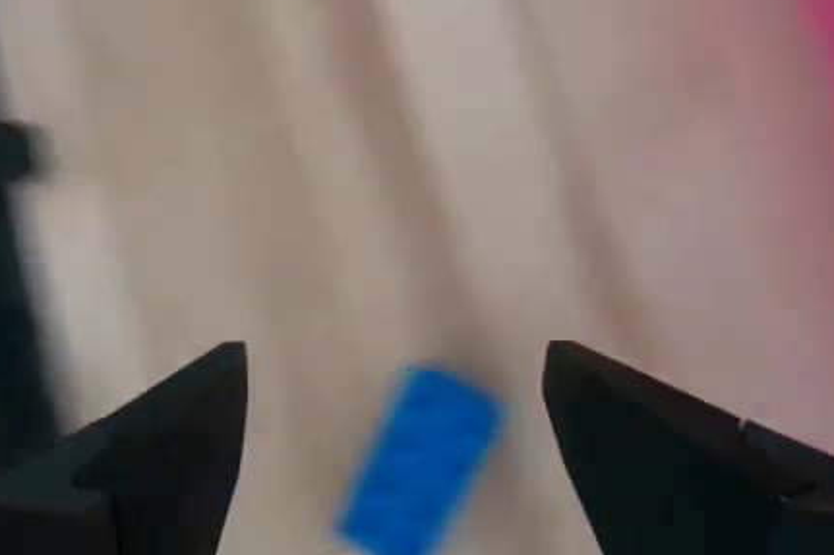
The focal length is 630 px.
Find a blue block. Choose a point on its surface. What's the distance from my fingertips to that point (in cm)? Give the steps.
Where the fingertips would meet: pixel (396, 365), depth ≈ 10.9 cm
Blue block: pixel (420, 459), depth ≈ 19.7 cm
Ahead = object depth − fingertip depth = 19.7 − 10.9 = 8.8 cm
Right of the fingertips ≈ 1.6 cm
Down from the fingertips ≈ 4.5 cm
Straight-line distance = √(ahead² + right² + down²) = √(8.8² + 1.6² + 4.5²) = 10.0 cm
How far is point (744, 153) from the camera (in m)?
0.186
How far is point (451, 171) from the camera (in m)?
0.215
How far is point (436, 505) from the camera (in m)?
0.196
